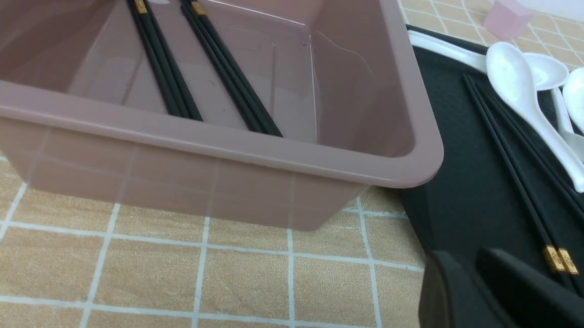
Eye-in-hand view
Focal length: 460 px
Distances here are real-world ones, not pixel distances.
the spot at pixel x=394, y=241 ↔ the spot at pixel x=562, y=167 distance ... 7 inches
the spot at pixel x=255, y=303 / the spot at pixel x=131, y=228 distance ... 3 inches
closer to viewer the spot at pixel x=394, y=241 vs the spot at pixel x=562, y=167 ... the spot at pixel x=394, y=241
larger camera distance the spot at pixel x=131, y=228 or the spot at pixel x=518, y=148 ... the spot at pixel x=518, y=148
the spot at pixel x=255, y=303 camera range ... 9 inches
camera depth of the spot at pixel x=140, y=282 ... 9 inches
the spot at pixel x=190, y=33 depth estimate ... 15 inches
